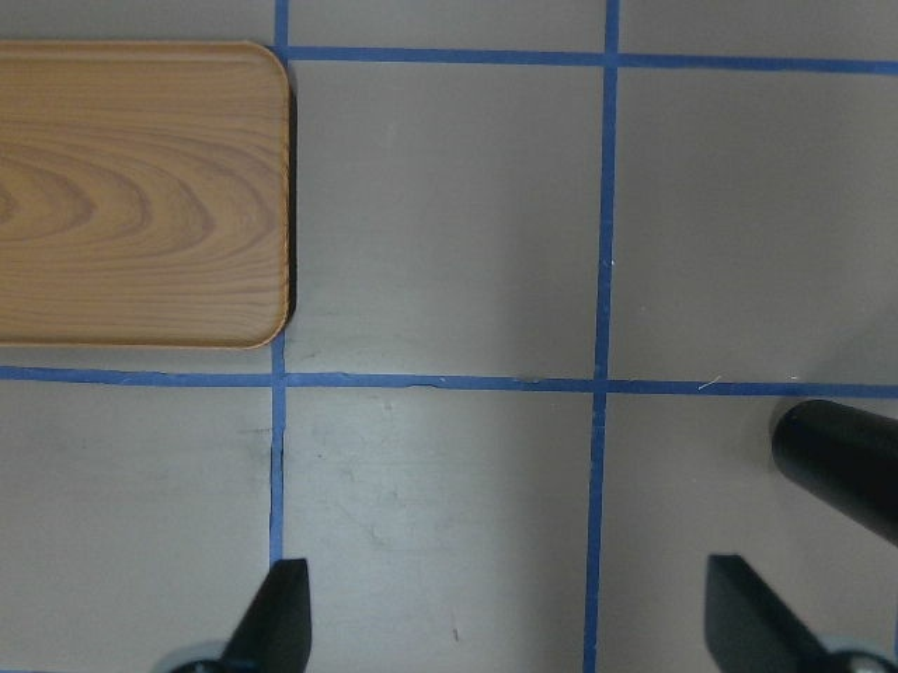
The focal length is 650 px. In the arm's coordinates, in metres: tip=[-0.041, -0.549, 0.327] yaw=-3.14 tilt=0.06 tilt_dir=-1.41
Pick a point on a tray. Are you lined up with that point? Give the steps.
Tray: at (145, 150)
Going straight down, the gripper lands at: (474, 395)
Error right in the image ~ -0.241 m
Error up in the image ~ 0.182 m
Image right, in the arm's axes = (cos(yaw), sin(yaw)) = (cos(-3.14), sin(-3.14)) = (-1.000, -0.002)
Image up, in the arm's axes = (-sin(yaw), cos(yaw)) = (0.002, -1.000)
Move = error right * image right + error up * image up = -0.241 * (-1.000, -0.002) + 0.182 * (0.002, -1.000) = (0.241, -0.182) m
Target = tip + move = (-0.041, -0.549) + (0.241, -0.182) = (0.200, -0.731) m
Length of the move = sqrt(0.241**2 + (-0.182)**2) = 0.302 m
Lined up (within 0.02 m)? 0.302 >= 0.02, so no
